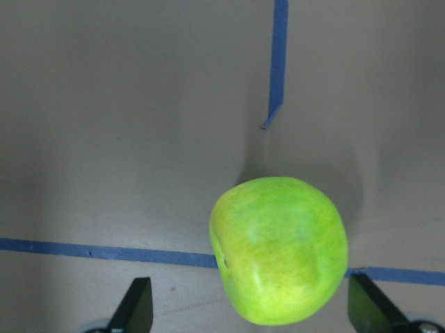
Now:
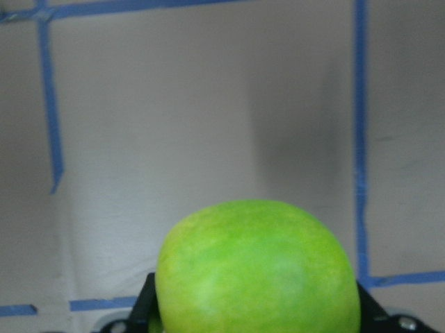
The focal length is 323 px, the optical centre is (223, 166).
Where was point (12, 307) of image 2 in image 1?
[184, 257]
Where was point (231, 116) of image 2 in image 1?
out of view
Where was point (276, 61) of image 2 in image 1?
out of view
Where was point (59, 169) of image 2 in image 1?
[273, 104]
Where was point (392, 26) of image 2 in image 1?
out of view
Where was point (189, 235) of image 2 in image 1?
moved
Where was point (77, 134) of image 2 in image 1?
[303, 65]
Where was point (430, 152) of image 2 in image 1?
out of view
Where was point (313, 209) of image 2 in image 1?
out of view
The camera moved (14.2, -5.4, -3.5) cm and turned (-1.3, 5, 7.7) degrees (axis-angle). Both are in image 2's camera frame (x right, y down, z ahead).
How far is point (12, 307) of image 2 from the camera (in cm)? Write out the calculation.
Match in image 1: (184, 257)
Lens distortion: small
Without the rotation = (184, 257) rotated by (1.3, -5, -7.7) degrees = (168, 257)
Shift in x = 168 - 12 = 156 px
Pixels from centre = 168 - 223 = -55 px
Depth = (focal length * move right - pixels from centre * move ahead) / shift = (323 * 14.2 - (-55) * (-3.5)) / 156 = (4586.6 - 192.5) / 156 = 4394.1 / 156 = 28.2 cm
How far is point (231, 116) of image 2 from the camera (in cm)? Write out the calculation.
Match in image 1: out of view, so can't triangulate
Estimated depth ≈ 25.4 cm
